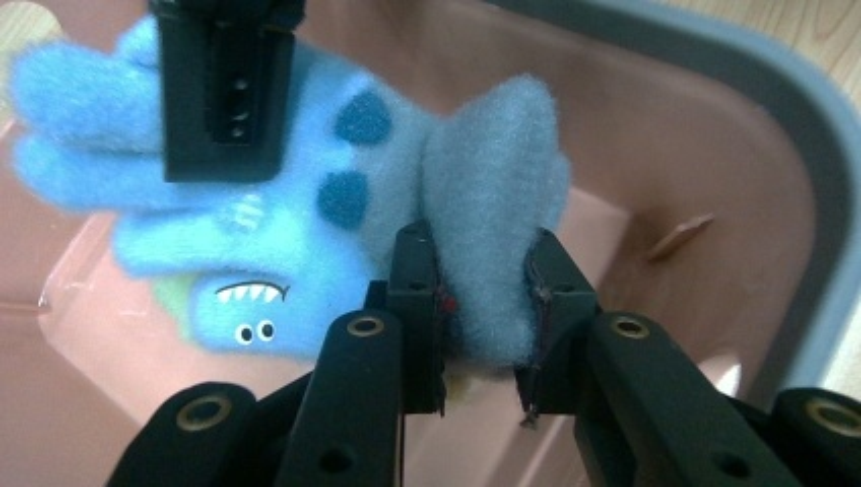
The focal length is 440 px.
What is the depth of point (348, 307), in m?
0.10
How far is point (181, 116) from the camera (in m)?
0.09
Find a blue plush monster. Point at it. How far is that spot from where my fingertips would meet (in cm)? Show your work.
Where the fingertips would meet: pixel (468, 273), depth: about 11.4 cm
Blue plush monster: pixel (267, 250), depth: about 11.1 cm
Ahead = object depth - fingertip depth = 11.1 - 11.4 = -0.3 cm
Right of the fingertips: about -5.1 cm
Down from the fingertips: about -0.6 cm
Distance = sqrt(ahead^2 + right^2 + down^2) = sqrt((-0.3)^2 + (-5.1)^2 + (-0.6)^2) = 5.1 cm
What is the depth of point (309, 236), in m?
0.11
